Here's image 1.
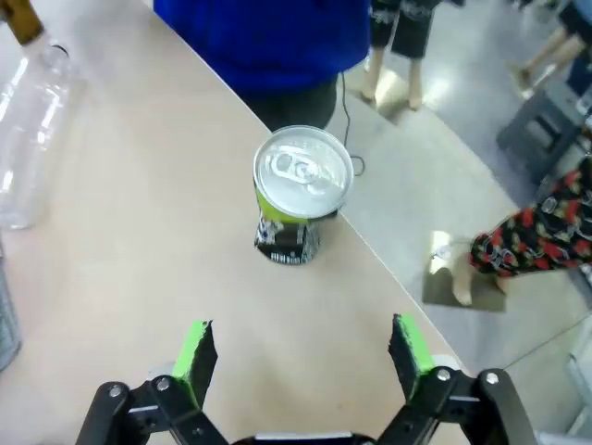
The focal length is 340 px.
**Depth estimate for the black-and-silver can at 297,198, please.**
The estimated depth of the black-and-silver can at 297,198 from the camera is 6.3 inches.

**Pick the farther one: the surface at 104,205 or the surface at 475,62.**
Of the surface at 104,205 and the surface at 475,62, the more distant from the viewpoint is the surface at 475,62.

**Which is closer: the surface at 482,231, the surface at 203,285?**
Looking at the surface at 482,231 and the surface at 203,285, the camera sits closer to the surface at 203,285.

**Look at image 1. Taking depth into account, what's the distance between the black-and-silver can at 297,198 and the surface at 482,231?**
The real-world distance between the black-and-silver can at 297,198 and the surface at 482,231 is approximately 51.9 inches.

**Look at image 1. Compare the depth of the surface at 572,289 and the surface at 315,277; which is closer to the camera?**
When the surface at 572,289 and the surface at 315,277 are compared by distance to the camera, the closer is the surface at 315,277.

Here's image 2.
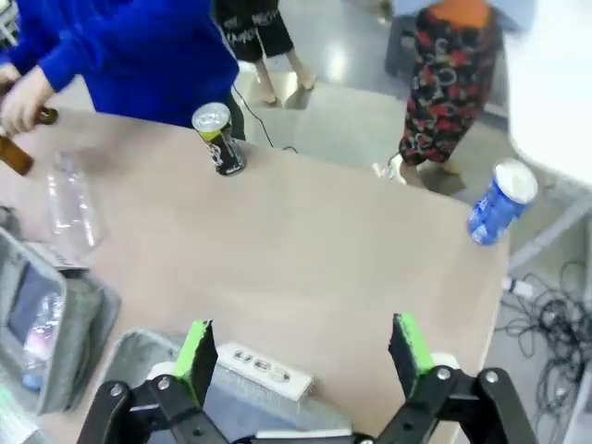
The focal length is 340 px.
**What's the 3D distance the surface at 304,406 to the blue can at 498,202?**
The surface at 304,406 and the blue can at 498,202 sit about 12.0 inches from each other.

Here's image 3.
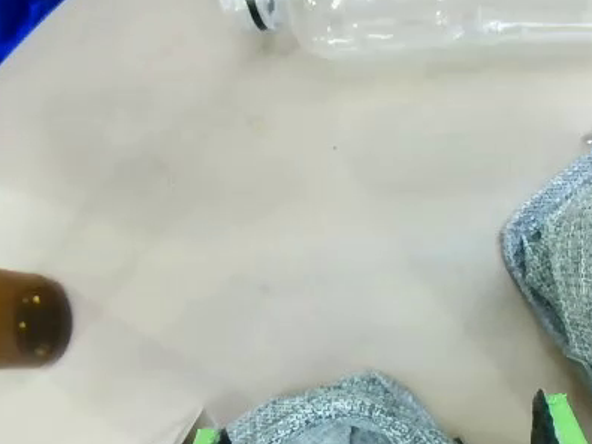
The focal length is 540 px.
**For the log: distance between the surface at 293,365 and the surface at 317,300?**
The vector from the surface at 293,365 to the surface at 317,300 has a length of 1.3 inches.

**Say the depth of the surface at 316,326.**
From the lens, the surface at 316,326 is about 9.9 inches away.

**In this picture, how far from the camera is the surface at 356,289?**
The distance between the lens and the surface at 356,289 is 9.8 inches.

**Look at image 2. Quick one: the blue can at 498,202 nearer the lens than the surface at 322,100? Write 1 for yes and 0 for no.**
1

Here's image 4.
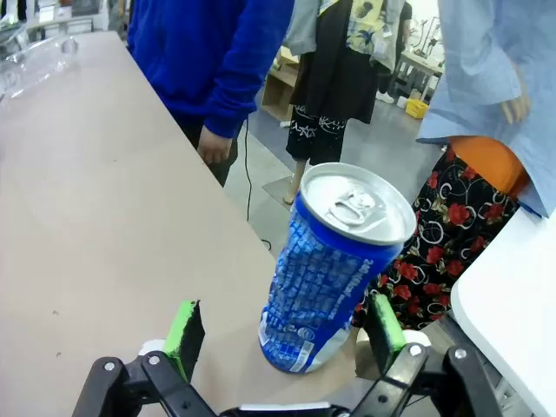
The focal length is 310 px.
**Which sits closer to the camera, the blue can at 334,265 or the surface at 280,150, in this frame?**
Between the blue can at 334,265 and the surface at 280,150, the one closer to the camera is the blue can at 334,265.

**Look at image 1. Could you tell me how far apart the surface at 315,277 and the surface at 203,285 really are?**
Measured point to point, the surface at 315,277 and the surface at 203,285 are 3.5 inches apart.

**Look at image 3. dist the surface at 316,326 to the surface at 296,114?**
A straight line from the surface at 316,326 to the surface at 296,114 would be 4.2 inches long.

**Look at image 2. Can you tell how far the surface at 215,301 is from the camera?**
The photo places the surface at 215,301 at a depth of 16.7 inches.

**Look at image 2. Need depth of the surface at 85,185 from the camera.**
The camera is separated from the surface at 85,185 by 21.6 inches.

